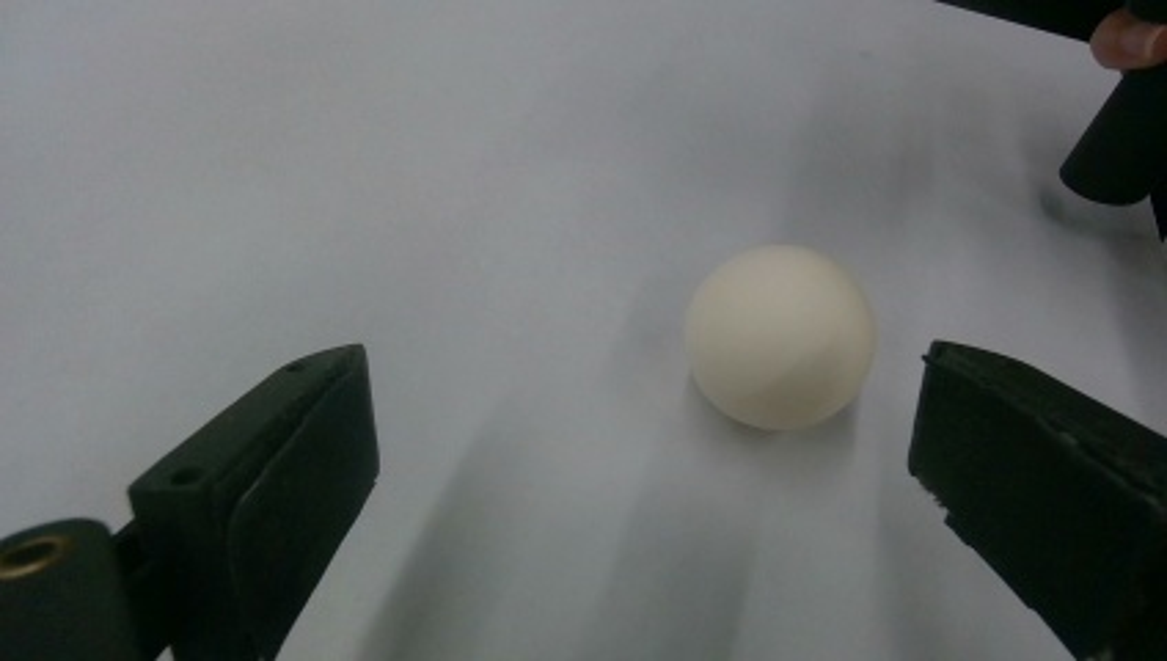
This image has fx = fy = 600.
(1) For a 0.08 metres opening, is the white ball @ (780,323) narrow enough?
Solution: Yes.
